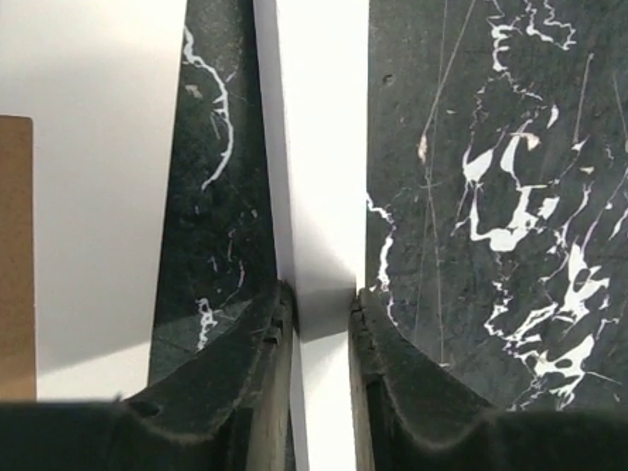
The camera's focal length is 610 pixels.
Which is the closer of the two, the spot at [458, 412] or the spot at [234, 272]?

The spot at [458, 412].

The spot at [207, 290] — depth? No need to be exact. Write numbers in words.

Fifteen centimetres.

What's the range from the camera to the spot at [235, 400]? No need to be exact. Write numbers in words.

Eight centimetres.

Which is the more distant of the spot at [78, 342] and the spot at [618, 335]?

The spot at [618, 335].

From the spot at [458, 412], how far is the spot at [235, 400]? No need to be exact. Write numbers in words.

Three centimetres.

